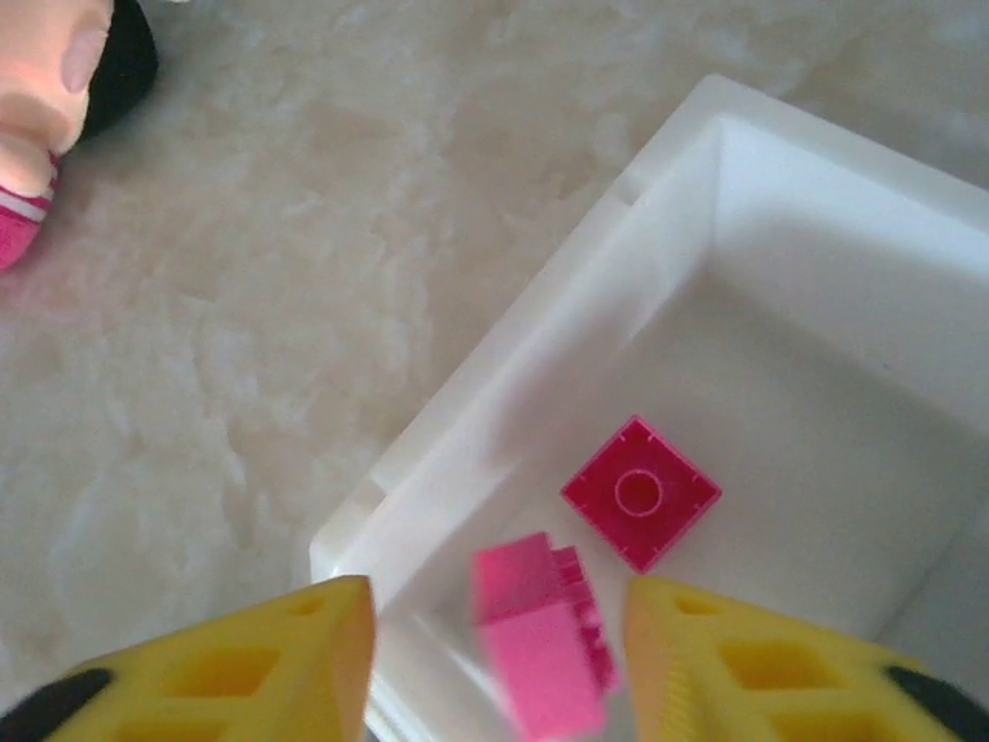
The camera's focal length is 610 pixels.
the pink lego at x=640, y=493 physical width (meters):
0.03
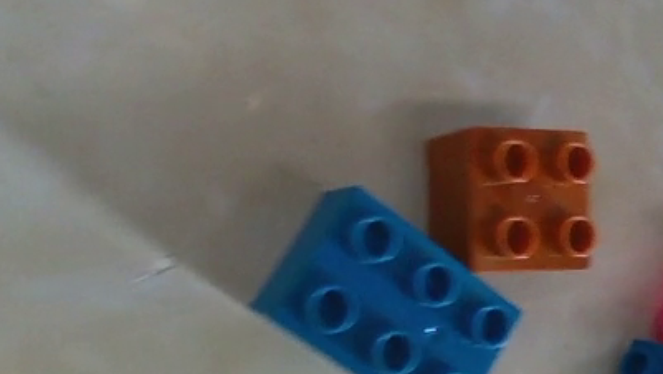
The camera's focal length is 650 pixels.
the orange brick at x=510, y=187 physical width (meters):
0.04
